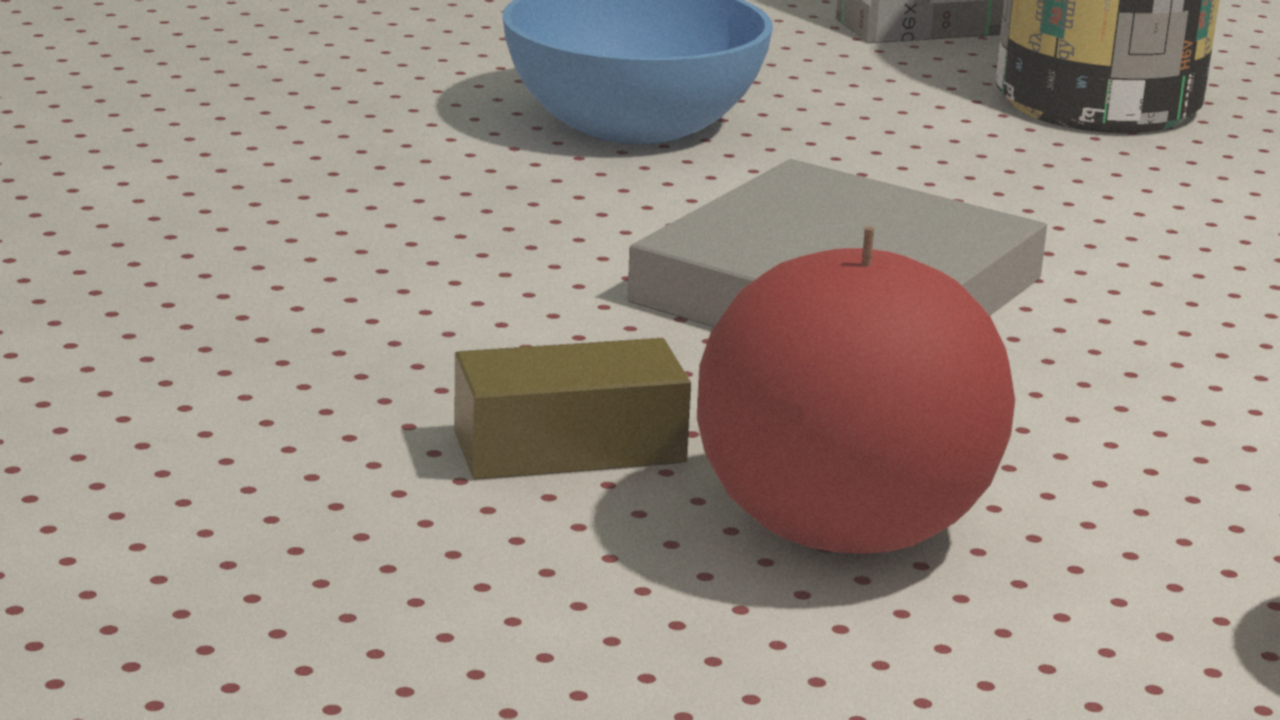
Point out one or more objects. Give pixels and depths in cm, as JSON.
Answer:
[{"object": "box", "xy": [571, 407], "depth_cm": 64.9}]

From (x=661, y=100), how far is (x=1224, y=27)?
1.107 ft

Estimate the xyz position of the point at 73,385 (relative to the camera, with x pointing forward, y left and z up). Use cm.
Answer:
(69.6, 16.7, -0.7)

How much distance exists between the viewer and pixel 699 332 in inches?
29.47

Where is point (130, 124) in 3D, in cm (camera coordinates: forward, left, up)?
(90.3, 19.4, 9.0)

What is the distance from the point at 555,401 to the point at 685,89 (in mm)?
254

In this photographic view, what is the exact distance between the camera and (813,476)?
585mm

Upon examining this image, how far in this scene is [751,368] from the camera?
0.59m

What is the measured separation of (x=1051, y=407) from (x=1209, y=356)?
7.0 centimetres

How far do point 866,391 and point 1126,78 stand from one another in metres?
0.39

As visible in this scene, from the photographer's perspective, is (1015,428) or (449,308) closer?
(1015,428)

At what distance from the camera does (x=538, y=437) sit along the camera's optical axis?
25.62 inches

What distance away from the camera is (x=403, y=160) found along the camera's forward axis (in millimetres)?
879

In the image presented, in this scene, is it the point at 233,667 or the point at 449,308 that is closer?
the point at 233,667

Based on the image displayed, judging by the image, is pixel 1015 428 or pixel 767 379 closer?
pixel 767 379

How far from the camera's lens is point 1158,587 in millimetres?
614

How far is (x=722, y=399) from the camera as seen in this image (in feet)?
1.96

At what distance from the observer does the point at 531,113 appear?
36.74 inches
